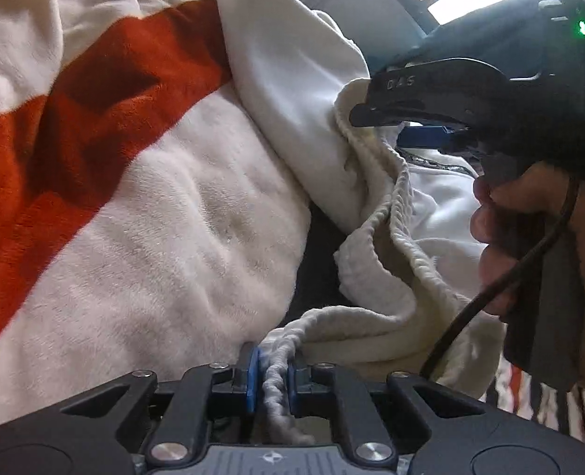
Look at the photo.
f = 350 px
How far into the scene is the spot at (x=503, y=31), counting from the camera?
114.8 cm
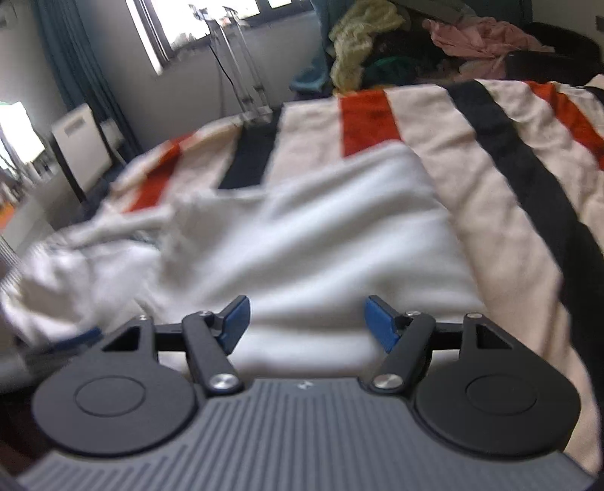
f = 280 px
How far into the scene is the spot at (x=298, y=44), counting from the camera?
129.3 cm
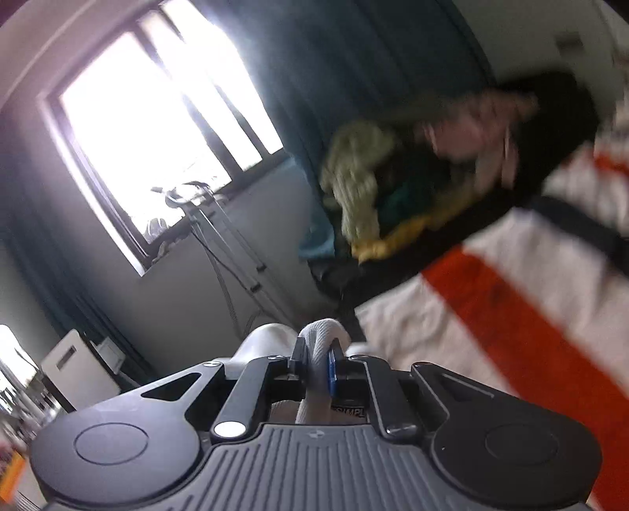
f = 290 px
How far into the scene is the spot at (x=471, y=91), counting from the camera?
131.5 cm
